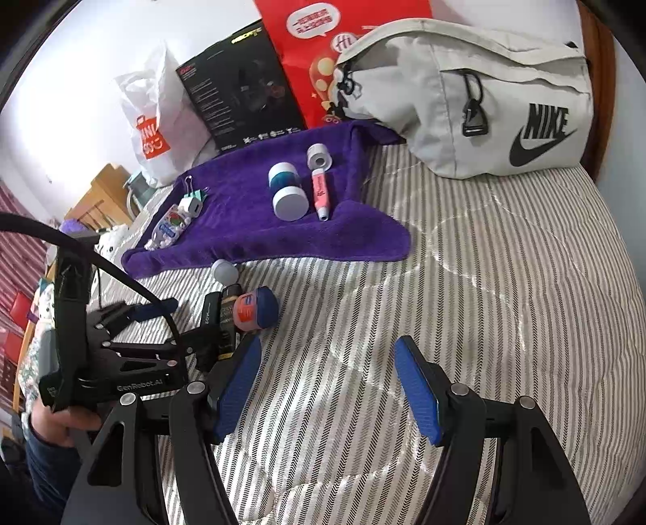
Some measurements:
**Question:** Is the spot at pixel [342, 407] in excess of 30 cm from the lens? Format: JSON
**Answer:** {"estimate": false}

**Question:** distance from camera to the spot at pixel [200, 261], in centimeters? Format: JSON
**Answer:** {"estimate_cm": 25.6}

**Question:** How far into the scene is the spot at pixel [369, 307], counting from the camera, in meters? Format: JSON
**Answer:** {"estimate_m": 0.187}

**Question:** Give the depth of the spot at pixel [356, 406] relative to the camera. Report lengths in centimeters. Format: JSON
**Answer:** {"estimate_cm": 14.9}

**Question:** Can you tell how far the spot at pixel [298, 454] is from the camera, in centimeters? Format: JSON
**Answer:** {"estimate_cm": 13.7}

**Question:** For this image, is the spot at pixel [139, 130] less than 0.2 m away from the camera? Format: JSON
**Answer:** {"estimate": false}

